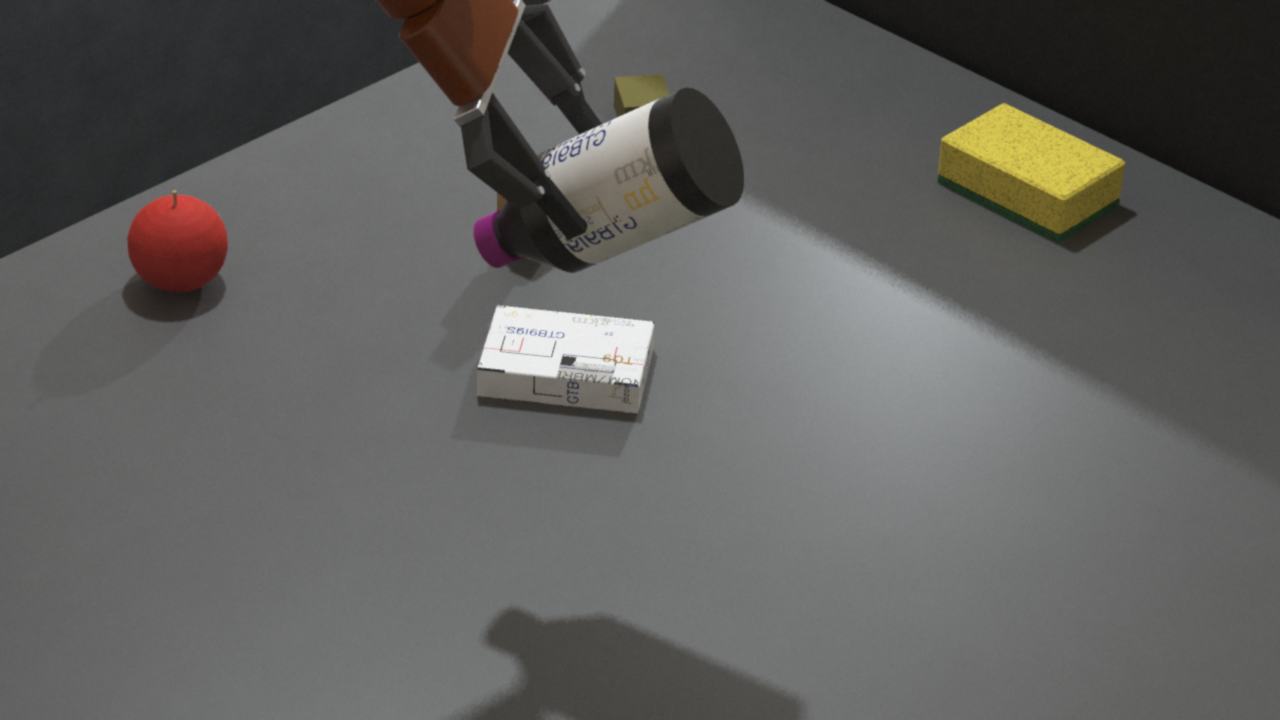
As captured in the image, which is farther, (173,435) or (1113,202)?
(1113,202)

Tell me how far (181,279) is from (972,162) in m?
0.544

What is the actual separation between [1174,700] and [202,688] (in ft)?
1.779

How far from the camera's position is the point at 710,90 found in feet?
7.741

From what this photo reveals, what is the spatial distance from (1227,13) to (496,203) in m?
0.513

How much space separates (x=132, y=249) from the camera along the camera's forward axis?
6.903 feet

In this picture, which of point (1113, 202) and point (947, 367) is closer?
point (947, 367)

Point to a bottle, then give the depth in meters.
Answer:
(625, 185), 1.760 meters

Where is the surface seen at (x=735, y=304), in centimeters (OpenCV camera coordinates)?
(6.2, -3.6, 213.8)

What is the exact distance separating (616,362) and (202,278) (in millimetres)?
280

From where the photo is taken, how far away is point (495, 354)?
2.046m

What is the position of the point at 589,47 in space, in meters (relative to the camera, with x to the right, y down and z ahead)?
(-0.037, -0.230, 2.404)

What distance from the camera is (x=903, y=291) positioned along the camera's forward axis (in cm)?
215.7

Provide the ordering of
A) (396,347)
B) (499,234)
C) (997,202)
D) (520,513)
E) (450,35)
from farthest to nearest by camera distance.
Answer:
(997,202) → (396,347) → (520,513) → (499,234) → (450,35)

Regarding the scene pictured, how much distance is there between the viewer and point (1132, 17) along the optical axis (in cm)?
228.3

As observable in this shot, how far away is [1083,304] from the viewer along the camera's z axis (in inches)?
84.68

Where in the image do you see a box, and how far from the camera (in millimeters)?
(566, 359), 2044 millimeters

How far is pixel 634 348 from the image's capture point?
6.746 ft

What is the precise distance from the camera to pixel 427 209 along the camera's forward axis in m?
2.219
